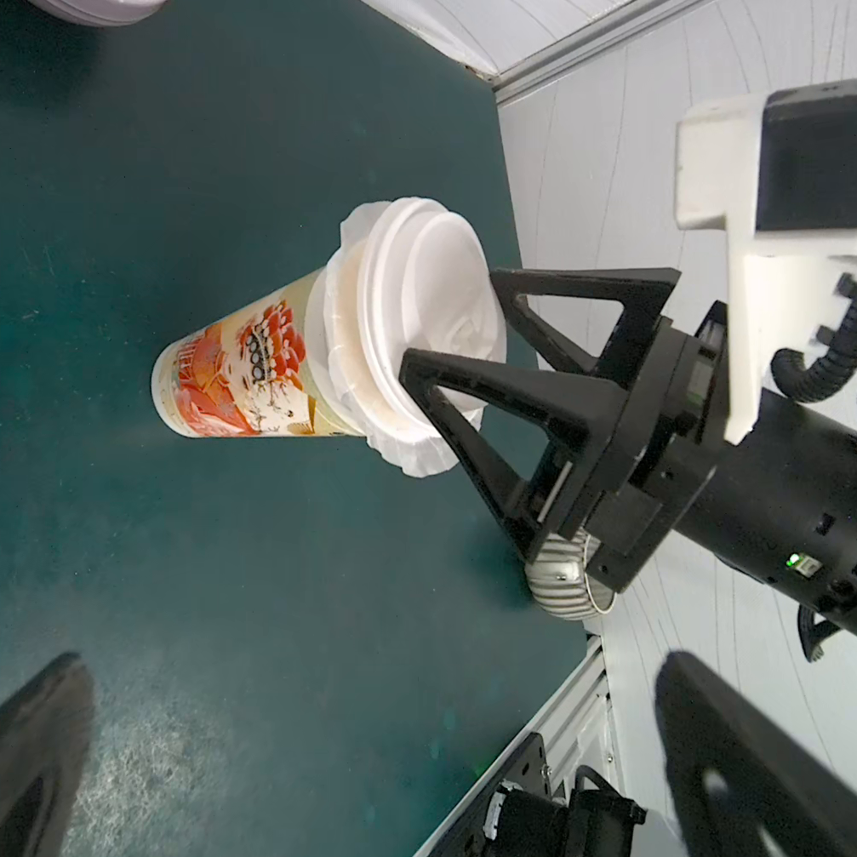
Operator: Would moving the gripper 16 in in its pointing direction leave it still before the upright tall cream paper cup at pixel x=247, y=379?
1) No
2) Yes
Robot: 1
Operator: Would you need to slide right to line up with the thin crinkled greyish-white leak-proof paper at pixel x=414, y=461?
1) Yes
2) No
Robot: 1
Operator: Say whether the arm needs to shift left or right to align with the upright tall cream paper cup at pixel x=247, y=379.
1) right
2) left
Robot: 2
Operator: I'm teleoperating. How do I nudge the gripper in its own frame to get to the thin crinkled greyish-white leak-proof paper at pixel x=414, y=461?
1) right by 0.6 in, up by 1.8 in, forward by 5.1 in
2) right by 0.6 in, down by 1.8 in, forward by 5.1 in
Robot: 2
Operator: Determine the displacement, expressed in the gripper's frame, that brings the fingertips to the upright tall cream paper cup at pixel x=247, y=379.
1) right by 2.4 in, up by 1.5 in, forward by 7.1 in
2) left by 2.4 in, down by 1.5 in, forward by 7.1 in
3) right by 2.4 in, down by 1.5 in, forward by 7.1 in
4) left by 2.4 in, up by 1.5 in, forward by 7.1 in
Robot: 2
